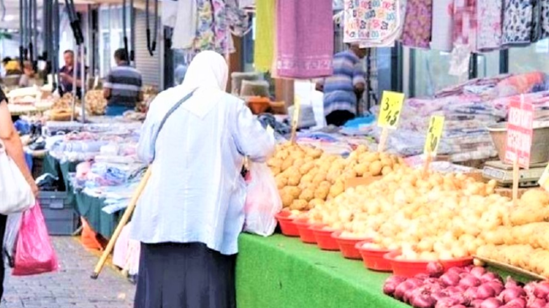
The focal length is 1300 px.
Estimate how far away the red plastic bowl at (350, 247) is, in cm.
594.1
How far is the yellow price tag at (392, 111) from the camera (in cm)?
757.8
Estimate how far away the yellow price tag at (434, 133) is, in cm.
678.5
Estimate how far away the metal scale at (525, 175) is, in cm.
688.7
